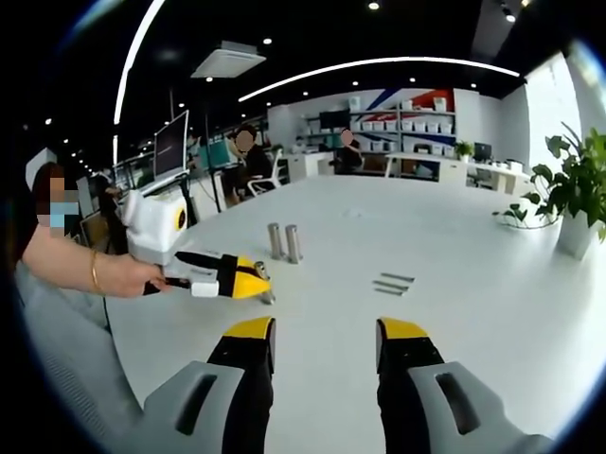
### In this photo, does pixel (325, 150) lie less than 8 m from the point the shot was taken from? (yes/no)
Yes.

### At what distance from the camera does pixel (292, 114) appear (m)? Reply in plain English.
Its depth is about 5.6 m.

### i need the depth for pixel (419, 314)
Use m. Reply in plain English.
The depth is 0.2 m.

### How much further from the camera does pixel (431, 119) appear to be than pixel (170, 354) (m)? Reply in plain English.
My estimate is 3.8 m.

